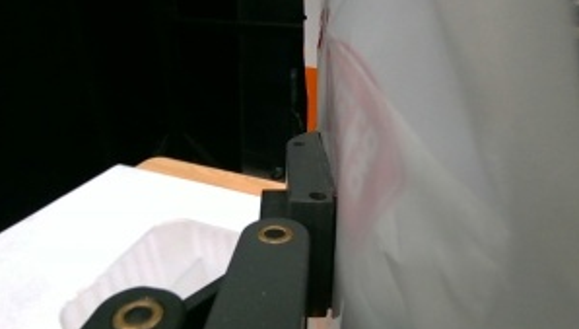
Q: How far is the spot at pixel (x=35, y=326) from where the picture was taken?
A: 396 millimetres
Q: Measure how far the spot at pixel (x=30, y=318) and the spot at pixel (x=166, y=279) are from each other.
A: 149 millimetres
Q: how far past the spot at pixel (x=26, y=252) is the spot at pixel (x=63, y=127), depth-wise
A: 710 millimetres
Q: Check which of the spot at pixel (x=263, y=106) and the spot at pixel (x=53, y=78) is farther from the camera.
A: the spot at pixel (x=263, y=106)
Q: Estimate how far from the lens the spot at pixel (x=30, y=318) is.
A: 404 millimetres
